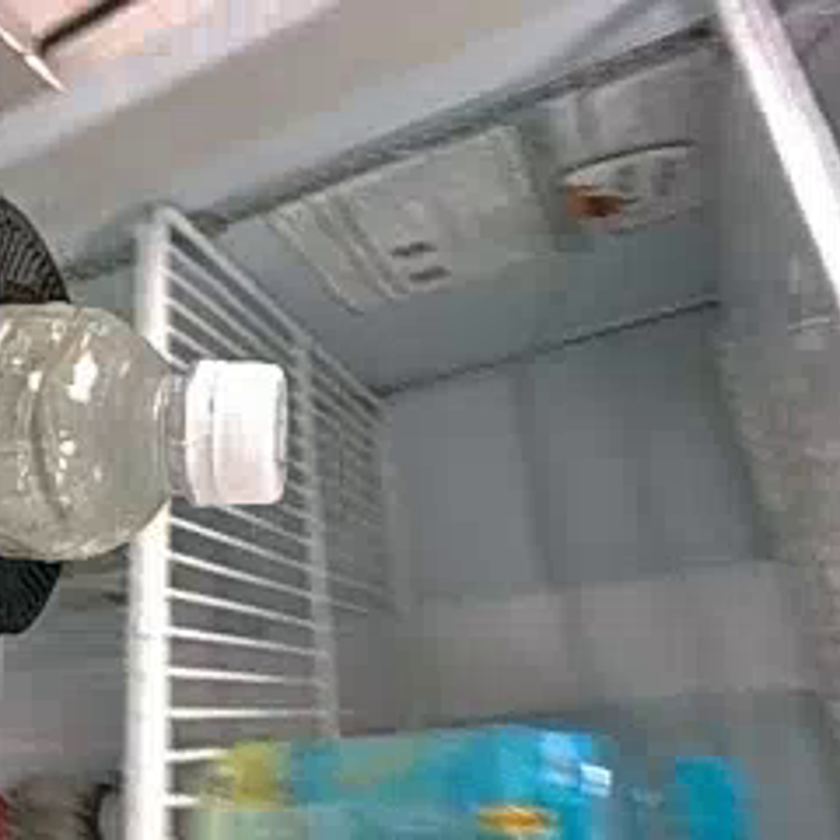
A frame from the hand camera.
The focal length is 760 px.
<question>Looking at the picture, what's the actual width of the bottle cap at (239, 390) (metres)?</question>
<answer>approx. 0.02m</answer>
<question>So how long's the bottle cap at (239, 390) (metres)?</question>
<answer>approx. 0.03m</answer>
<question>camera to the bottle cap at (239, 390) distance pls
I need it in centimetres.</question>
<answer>approx. 15cm</answer>
